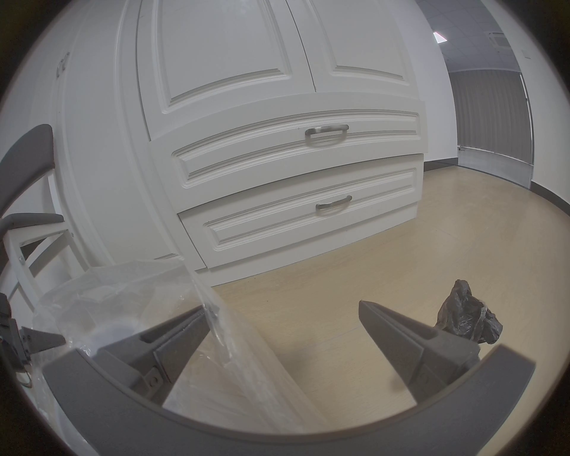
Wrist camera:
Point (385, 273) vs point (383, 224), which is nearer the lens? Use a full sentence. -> For point (385, 273) versus point (383, 224), closer to the camera is point (385, 273).
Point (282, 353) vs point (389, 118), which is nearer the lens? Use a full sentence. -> For point (282, 353) versus point (389, 118), closer to the camera is point (282, 353).
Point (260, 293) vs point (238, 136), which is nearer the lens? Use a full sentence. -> For point (260, 293) versus point (238, 136), closer to the camera is point (238, 136).
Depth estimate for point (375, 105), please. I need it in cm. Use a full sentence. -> Point (375, 105) sits 29.6 centimetres from the camera.
